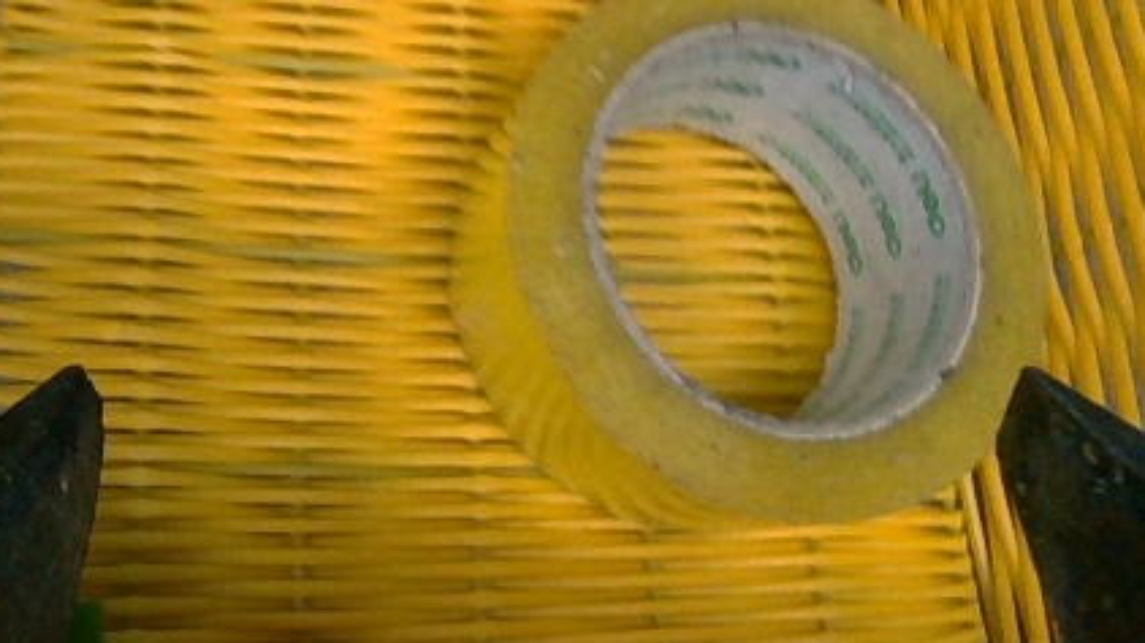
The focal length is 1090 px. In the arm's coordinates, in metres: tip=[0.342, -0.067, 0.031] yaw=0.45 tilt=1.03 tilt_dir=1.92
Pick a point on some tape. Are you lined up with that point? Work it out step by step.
Tape: at (761, 245)
Where the gripper would land if lowered straight down: (363, 608)
Gap right in the picture ≈ 0.089 m
Gap up in the picture ≈ 0.084 m
Picture right, in the arm's axes = (cos(yaw), sin(yaw)) = (cos(0.45), sin(0.45)) = (0.900, 0.435)
Picture up, in the arm's axes = (-sin(yaw), cos(yaw)) = (-0.435, 0.900)
Move = gap right * picture right + gap up * picture up = 0.089 * (0.900, 0.435) + 0.084 * (-0.435, 0.900) = (0.044, 0.114) m
New position = tip + move = (0.342, -0.067) + (0.044, 0.114) = (0.386, 0.047) m
Distance to move = sqrt(0.044^2 + 0.114^2) = 0.122 m
Lined up (within 0.02 m)? 0.122 >= 0.02, so no
